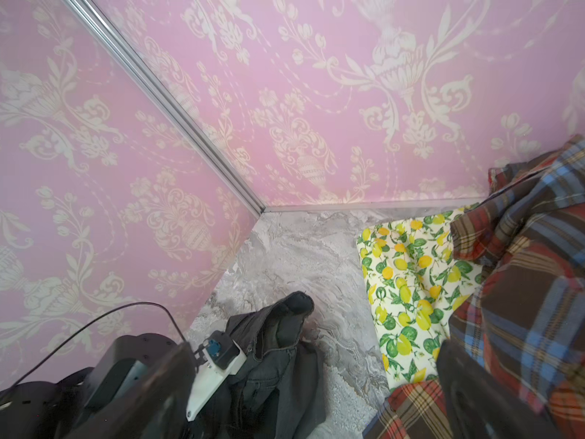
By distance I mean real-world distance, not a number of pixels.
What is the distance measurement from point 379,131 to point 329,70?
0.461 ft

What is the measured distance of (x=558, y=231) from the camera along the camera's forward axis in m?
0.213

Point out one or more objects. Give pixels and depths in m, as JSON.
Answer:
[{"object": "cloth", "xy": [283, 361], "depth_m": 0.401}]

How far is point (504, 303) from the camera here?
0.561 feet

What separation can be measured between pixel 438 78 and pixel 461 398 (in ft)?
1.330

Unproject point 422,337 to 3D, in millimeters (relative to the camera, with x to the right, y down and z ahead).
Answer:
(185, 155, 335)

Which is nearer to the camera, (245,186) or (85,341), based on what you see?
(85,341)

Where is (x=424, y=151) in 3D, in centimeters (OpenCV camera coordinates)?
(25.1, -12.1, 44.3)

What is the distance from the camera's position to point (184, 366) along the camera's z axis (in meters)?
0.090

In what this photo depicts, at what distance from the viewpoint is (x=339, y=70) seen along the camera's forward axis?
0.414 meters

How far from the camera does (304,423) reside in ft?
1.217

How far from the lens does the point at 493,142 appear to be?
1.214ft

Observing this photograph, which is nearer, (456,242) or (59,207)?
(456,242)

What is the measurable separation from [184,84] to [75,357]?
0.648 meters

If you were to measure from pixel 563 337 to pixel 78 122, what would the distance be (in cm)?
83.5

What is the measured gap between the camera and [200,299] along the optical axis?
0.798 meters

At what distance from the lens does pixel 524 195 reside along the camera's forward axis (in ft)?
0.825
